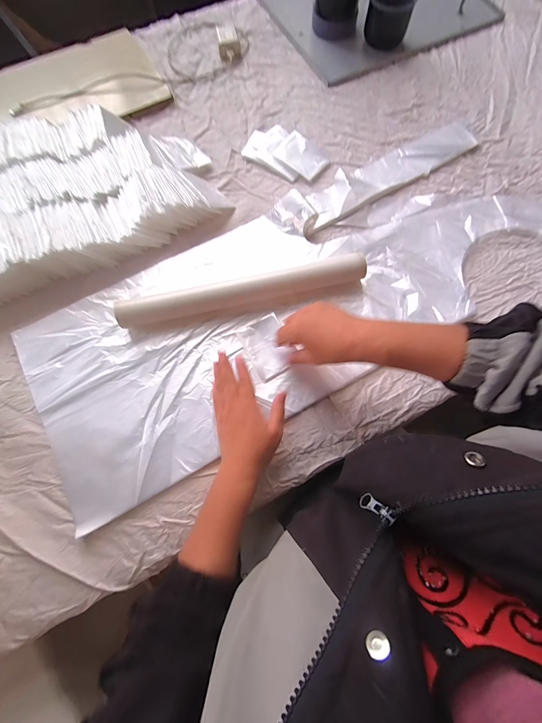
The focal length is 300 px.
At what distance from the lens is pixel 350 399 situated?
16.51 inches

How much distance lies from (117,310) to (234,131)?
1.366 ft

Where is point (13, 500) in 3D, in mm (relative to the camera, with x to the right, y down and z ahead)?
(-325, 176, 380)

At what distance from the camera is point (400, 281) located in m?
0.448

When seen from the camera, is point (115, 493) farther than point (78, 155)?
No

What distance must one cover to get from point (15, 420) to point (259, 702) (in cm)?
43.3

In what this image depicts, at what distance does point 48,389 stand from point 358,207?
0.544 meters

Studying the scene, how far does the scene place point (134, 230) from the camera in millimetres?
454

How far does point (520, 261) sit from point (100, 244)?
641 mm

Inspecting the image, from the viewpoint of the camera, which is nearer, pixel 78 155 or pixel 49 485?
pixel 49 485

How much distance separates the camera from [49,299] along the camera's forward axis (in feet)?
1.541

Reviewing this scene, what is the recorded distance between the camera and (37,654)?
462 mm

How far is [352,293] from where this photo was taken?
459mm

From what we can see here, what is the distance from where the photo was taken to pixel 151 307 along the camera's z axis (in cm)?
42.8

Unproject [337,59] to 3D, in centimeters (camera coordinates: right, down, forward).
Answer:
(13.6, -61.8, 61.5)

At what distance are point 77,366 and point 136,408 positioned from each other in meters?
0.106

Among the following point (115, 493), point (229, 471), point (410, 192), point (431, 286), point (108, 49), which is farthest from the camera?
point (108, 49)

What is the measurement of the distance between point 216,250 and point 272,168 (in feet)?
0.627

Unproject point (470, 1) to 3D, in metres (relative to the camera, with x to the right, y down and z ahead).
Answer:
(0.432, -0.781, 0.652)

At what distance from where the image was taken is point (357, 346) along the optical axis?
32.0 centimetres

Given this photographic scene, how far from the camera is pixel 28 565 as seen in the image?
1.195ft

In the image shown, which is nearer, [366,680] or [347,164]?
[366,680]

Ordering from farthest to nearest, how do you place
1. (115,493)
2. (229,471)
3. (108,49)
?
(108,49)
(115,493)
(229,471)
